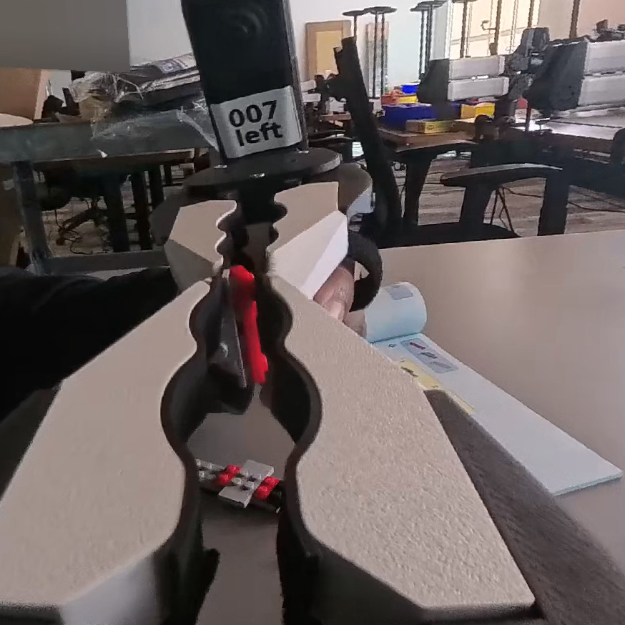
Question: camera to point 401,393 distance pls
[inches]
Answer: 3.9

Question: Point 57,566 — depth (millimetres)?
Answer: 63

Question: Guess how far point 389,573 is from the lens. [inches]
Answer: 2.7

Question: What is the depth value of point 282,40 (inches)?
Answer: 10.0

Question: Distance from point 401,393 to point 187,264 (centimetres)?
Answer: 10.3

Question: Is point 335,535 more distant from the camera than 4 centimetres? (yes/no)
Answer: Yes.

